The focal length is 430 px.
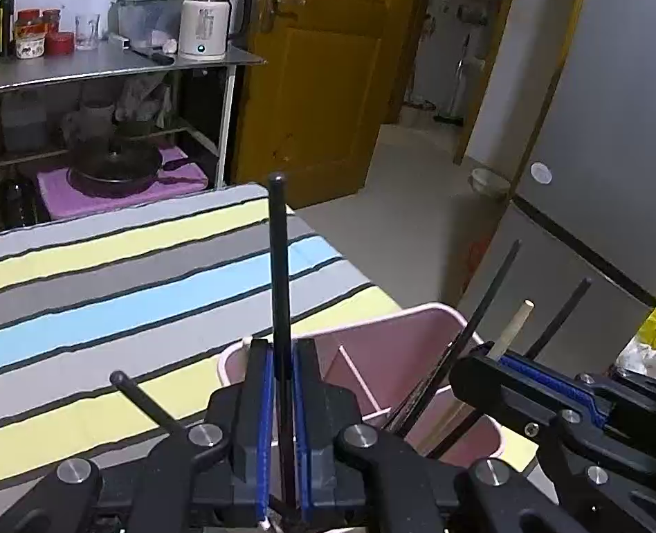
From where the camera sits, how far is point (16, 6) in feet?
2.920

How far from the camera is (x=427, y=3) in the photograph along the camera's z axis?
2.929 metres

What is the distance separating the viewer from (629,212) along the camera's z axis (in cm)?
80.5

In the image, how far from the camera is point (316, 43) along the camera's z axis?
143.2 centimetres

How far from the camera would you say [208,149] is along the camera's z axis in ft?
4.611

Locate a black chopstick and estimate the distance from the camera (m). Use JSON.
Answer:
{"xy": [279, 282], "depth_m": 0.110}

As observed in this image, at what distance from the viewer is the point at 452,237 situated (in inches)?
82.37

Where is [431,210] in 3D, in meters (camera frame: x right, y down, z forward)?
(0.572, -0.303, 2.280)

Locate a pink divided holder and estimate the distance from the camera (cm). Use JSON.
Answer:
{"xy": [429, 322], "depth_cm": 26.2}

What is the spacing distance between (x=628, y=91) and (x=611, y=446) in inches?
37.90

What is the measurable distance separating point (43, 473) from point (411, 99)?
3.686 m

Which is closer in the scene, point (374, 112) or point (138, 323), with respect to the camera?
point (138, 323)

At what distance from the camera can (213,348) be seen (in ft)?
1.196

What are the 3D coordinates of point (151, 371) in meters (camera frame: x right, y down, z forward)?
(-0.146, 0.090, 0.326)

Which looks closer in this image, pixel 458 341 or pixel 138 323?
pixel 458 341

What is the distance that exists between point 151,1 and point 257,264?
3.582 ft

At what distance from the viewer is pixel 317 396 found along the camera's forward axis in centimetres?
9.4

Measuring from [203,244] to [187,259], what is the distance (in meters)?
0.035
